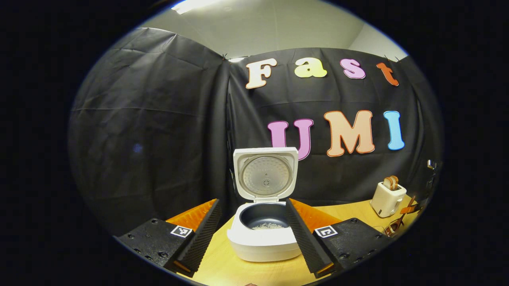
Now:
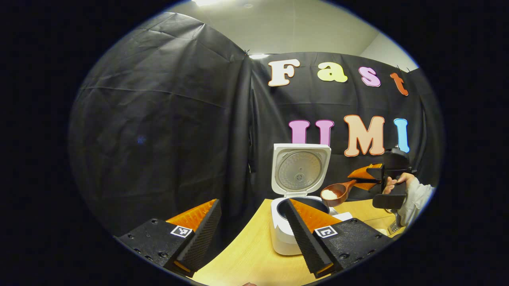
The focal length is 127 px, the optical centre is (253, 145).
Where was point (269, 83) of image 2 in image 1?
[247, 86]
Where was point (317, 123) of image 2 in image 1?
[296, 123]
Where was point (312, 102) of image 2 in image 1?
[290, 101]
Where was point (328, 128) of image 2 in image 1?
[307, 127]
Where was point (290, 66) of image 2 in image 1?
[267, 66]
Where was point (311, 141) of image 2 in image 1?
[290, 142]
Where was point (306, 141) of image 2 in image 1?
[285, 143]
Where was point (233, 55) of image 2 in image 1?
[207, 62]
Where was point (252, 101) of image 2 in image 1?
[229, 106]
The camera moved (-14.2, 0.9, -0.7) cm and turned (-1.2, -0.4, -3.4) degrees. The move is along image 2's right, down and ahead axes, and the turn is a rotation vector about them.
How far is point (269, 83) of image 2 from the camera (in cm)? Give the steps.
Same point in image 1: (247, 86)
Lens distortion: too large to triangulate
Depth by eye ≈ 92.4 cm
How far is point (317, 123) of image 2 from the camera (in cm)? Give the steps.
Same point in image 1: (296, 123)
Lens distortion: too large to triangulate
Depth by eye ≈ 73.2 cm
